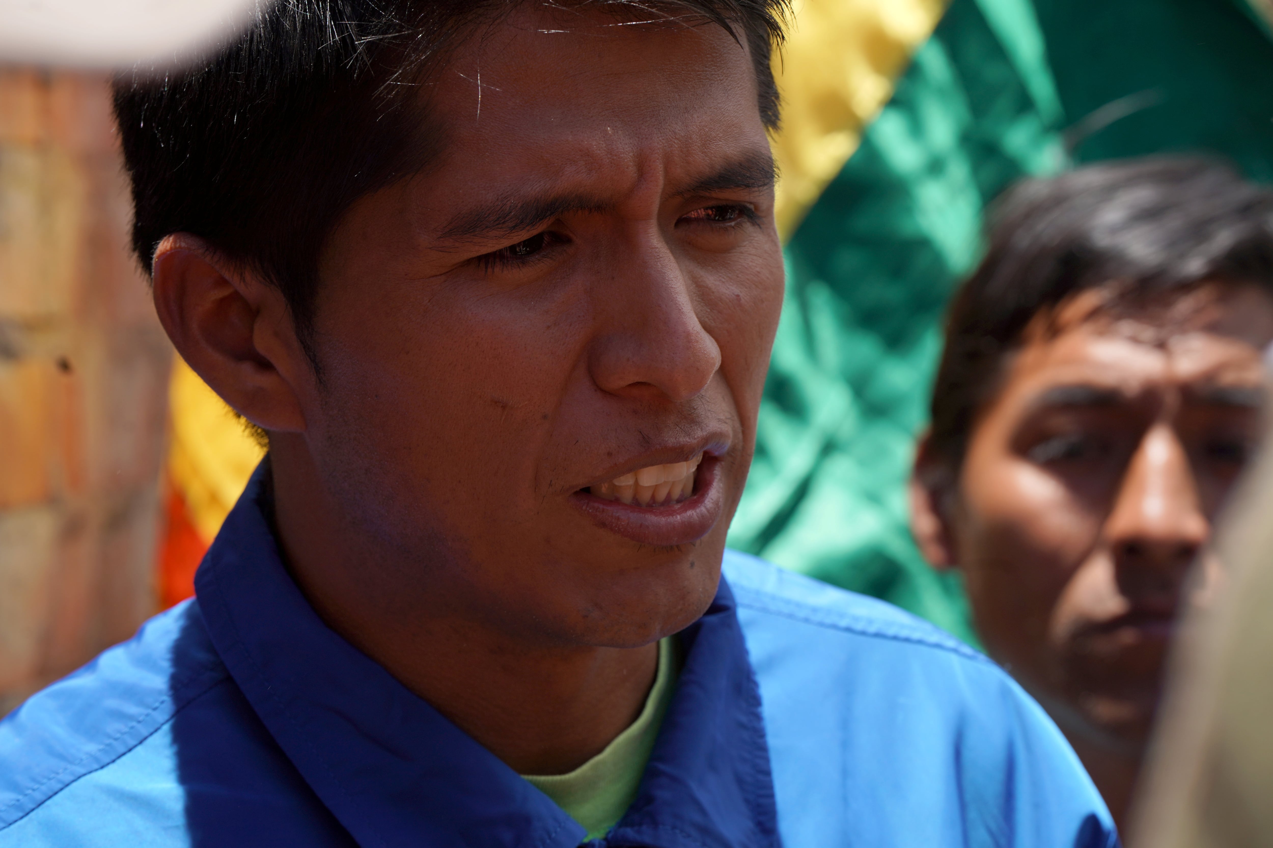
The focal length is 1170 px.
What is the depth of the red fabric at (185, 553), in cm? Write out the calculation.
Endpoints: (176, 488), (161, 609)
Physical size ≈ 27.3 cm
Size in pixels = √((176 − 161)² + (609 − 488)²) = 122 px
Depth = focal length × physical size / size in pixels = 1170 × 27.3 / 122 = 261.8 cm
